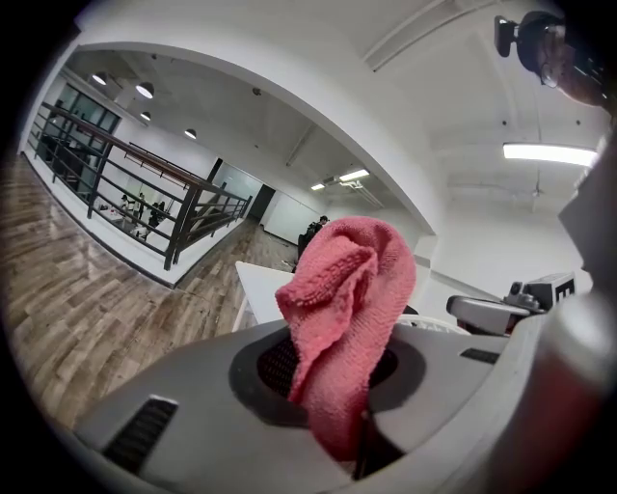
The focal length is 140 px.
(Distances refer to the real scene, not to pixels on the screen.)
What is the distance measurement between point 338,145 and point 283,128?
1.728 meters

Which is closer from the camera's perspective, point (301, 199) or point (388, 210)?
point (388, 210)

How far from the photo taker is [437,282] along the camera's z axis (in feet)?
7.451

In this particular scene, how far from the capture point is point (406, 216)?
11.466 ft

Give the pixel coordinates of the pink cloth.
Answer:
(353, 289)

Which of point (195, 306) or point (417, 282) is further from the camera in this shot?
point (417, 282)

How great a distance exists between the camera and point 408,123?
1573 mm

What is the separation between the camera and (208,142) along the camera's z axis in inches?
160.02

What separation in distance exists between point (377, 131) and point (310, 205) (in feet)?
16.113

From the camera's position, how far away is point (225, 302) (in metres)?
1.249

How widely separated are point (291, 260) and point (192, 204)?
10.459 feet

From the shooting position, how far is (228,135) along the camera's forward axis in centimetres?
423.5

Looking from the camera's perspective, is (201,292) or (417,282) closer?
(201,292)

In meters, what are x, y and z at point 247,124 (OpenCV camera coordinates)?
(-2.484, -3.879, 3.779)

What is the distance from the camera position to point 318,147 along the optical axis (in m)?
3.848

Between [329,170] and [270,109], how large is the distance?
2720 mm

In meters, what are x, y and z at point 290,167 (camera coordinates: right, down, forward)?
(-1.289, -3.074, 5.640)

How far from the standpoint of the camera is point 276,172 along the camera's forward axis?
5.511 metres
